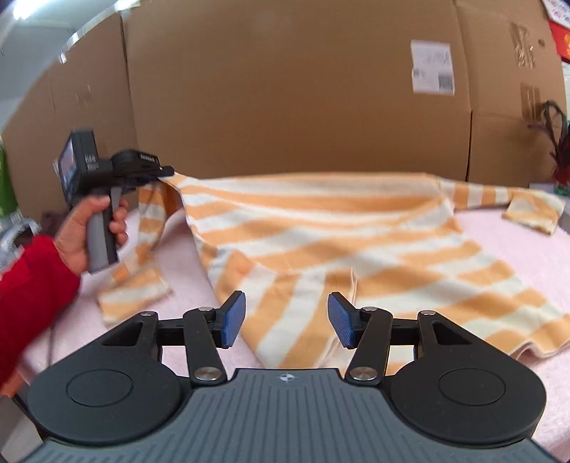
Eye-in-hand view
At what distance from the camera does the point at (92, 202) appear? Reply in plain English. Along the camera's viewing axis, the point at (92, 202) is 23.0 centimetres out.
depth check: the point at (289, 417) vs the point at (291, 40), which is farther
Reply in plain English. Between the point at (289, 417) and the point at (291, 40), the more distant from the lens is the point at (291, 40).
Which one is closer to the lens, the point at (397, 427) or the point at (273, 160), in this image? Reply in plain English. Looking at the point at (397, 427) and the point at (273, 160), the camera sits closer to the point at (397, 427).
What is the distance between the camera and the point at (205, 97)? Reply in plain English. The point at (205, 97) sits 39.2 centimetres from the camera.
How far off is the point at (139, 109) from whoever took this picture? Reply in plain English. From the viewpoint of this photo, the point at (139, 109) is 41.2 centimetres away.
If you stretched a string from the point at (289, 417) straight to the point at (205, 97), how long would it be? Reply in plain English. The point at (205, 97) lies at a distance from the point at (289, 417) of about 46.5 centimetres.
